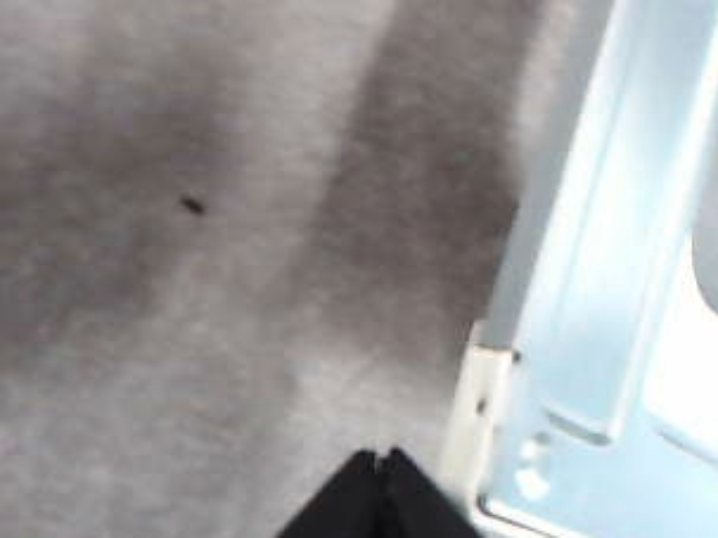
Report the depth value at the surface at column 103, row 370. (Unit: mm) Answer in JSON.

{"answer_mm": 138}

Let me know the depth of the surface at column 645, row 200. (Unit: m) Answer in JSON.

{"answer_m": 0.139}

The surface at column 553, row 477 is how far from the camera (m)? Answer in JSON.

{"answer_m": 0.128}

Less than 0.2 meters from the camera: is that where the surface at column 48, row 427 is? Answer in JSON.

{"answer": true}

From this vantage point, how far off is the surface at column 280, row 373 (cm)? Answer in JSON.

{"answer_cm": 15.8}

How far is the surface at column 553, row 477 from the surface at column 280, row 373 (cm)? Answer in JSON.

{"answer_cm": 4.7}

